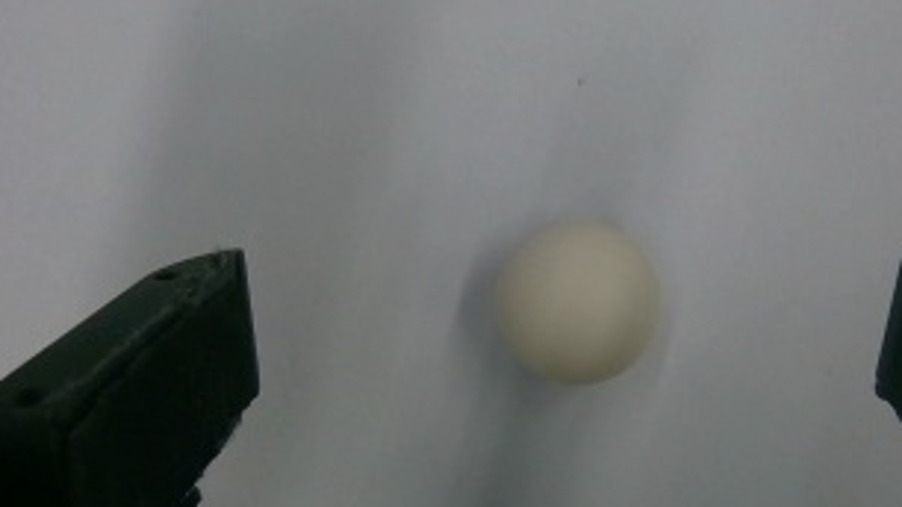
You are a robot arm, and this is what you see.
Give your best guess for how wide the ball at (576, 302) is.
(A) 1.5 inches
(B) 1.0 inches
(A)
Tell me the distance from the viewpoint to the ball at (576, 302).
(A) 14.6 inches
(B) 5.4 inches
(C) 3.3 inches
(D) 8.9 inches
(B)
